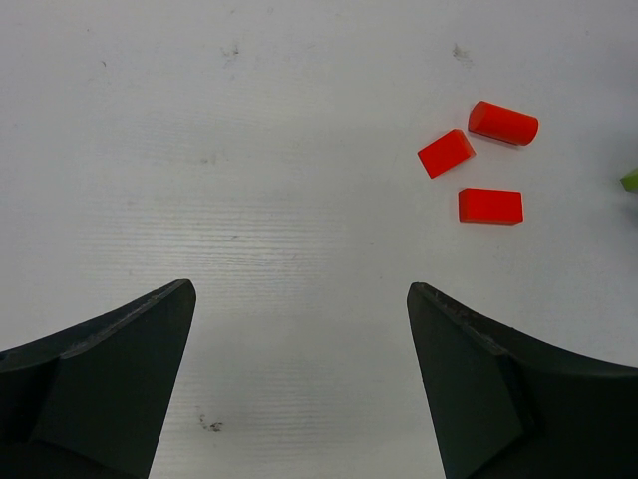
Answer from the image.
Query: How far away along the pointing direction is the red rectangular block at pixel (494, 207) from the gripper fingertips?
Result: around 13.9 centimetres
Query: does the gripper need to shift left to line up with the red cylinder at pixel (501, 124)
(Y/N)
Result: N
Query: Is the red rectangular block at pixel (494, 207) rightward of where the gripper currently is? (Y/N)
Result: Y
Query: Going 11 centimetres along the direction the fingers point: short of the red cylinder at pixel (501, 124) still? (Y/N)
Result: Y
